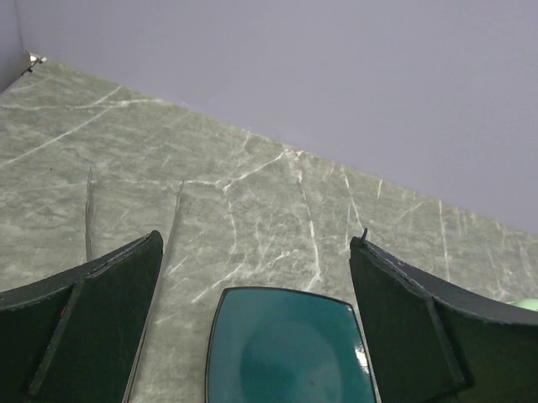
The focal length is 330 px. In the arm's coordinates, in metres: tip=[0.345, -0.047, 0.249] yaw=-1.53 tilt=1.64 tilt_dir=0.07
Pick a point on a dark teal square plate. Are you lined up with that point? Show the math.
Dark teal square plate: at (287, 346)
Spot straight below the gripper: (165, 380)
Error right in the picture: about 0.118 m
Error up in the picture: about 0.044 m
Picture right, in the arm's axes = (cos(yaw), sin(yaw)) = (cos(-1.53), sin(-1.53)) = (0.041, -0.999)
Picture up, in the arm's axes = (-sin(yaw), cos(yaw)) = (0.999, 0.041)
Move = error right * picture right + error up * picture up = 0.118 * (0.041, -0.999) + 0.044 * (0.999, 0.041) = (0.049, -0.116) m
Target = tip + move = (0.345, -0.047) + (0.049, -0.116) = (0.394, -0.163) m
Distance to move = sqrt(0.049^2 + (-0.116)^2) = 0.126 m
Lined up (within 0.02 m)? 0.126 >= 0.02, so no
